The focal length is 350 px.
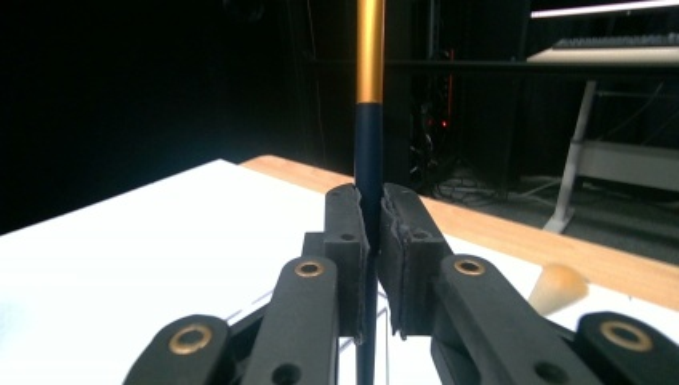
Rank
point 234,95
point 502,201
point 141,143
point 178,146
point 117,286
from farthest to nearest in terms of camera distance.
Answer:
point 502,201 > point 234,95 > point 178,146 > point 141,143 > point 117,286

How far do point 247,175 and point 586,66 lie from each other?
0.833 metres

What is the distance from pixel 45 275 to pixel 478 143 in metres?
1.731

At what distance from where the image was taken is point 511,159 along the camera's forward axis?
5.360 ft

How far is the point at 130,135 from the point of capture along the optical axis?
1011 millimetres

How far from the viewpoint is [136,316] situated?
296 millimetres

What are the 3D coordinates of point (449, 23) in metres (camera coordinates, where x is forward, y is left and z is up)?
(1.735, -0.552, 0.846)

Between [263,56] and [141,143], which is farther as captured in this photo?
[263,56]

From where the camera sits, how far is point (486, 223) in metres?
0.419

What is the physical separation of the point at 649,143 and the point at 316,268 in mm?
1853

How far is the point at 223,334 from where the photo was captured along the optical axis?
5.4 cm

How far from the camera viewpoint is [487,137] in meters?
1.655

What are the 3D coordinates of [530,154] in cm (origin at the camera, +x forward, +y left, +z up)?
(183.4, -101.6, 19.8)

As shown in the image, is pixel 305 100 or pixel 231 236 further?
pixel 305 100

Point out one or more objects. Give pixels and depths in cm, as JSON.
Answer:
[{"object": "slim brush", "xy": [369, 151], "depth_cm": 8.8}]

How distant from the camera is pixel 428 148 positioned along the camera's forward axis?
1.852 m

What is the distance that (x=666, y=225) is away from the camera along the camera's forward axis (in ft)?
4.802

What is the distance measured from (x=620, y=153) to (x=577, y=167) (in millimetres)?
145
